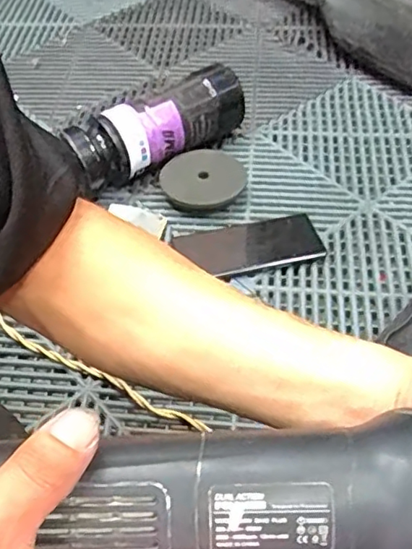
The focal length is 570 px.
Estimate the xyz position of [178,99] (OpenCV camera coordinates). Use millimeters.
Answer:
(-35, -202, 732)

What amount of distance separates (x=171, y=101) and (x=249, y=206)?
0.491 feet

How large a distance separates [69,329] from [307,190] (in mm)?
466

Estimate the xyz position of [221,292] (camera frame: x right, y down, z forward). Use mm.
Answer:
(8, 12, 334)

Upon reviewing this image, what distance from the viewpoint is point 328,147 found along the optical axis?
0.79 metres

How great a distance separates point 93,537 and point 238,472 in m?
0.06

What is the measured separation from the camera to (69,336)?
0.34 m

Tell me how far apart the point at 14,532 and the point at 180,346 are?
6.04 inches

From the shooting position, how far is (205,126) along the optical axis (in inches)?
29.19

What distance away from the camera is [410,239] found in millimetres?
671

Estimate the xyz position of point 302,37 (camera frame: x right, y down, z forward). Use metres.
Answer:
(0.145, -0.356, 0.979)

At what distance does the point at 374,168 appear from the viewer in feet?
2.49

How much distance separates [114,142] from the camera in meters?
0.68

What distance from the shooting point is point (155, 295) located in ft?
1.08

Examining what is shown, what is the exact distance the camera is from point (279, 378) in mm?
301

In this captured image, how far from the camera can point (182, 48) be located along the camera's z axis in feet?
3.17
